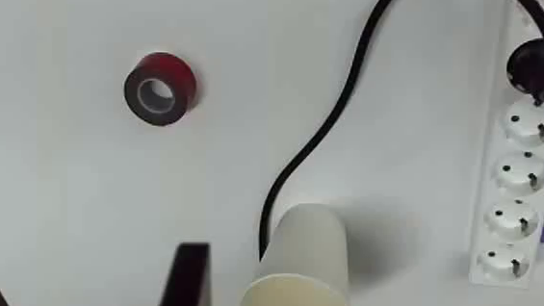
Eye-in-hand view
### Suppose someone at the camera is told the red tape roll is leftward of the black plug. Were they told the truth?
yes

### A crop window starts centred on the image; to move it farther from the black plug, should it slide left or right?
left

